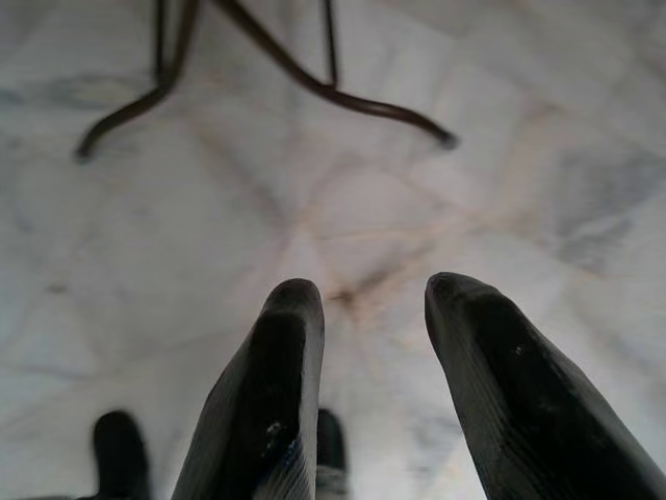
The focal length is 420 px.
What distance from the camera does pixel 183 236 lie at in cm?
74.5

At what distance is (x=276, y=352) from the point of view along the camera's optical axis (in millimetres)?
65

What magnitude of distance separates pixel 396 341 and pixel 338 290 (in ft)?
0.388

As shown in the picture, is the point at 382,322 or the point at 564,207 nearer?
the point at 382,322

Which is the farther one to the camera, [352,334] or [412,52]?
[412,52]

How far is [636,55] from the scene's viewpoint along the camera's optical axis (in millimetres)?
792

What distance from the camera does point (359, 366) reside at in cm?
62.9

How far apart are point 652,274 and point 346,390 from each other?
0.564 metres

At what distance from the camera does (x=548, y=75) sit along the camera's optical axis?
2.572 ft

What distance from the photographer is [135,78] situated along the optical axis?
811mm

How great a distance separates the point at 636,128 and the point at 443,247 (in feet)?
1.442

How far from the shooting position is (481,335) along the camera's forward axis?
69 mm

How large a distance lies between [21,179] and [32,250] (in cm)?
14.3

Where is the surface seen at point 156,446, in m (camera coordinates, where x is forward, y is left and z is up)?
(0.600, 0.258, -0.291)

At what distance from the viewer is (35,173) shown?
0.790 metres

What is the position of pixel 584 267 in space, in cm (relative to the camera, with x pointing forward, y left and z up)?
(71.2, -42.7, -3.8)

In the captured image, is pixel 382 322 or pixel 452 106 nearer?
pixel 382 322

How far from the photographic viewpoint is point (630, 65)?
0.787 meters

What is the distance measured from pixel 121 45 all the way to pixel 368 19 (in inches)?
19.39

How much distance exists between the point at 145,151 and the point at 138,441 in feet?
1.650

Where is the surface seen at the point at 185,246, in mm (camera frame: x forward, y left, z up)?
(738, 264, -3)
